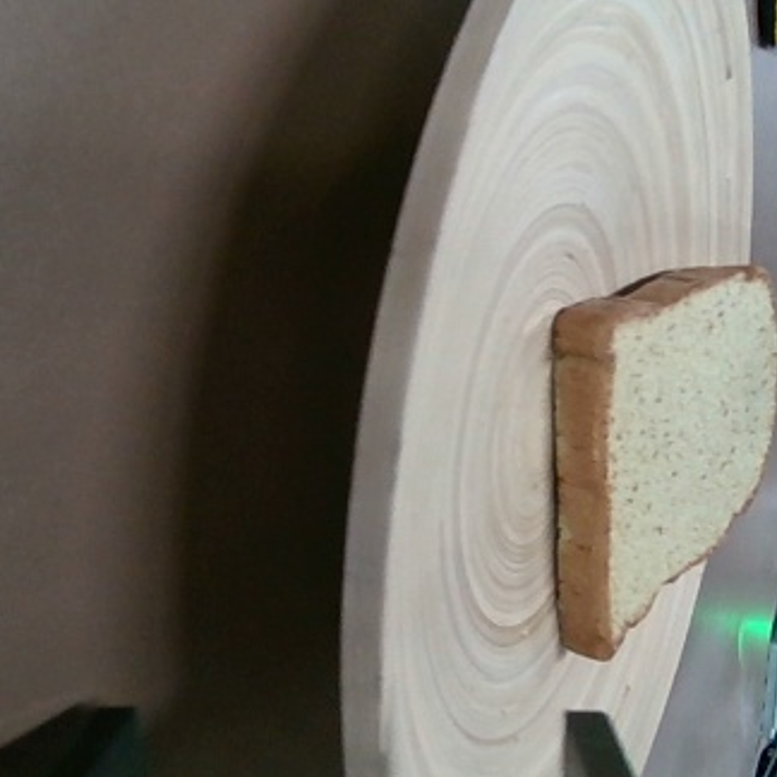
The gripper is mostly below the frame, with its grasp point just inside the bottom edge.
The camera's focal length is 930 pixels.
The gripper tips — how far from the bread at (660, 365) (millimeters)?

Approximately 176 millimeters.

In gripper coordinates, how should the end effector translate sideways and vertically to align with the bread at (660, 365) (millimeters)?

Right 90 millimeters, then up 59 millimeters.

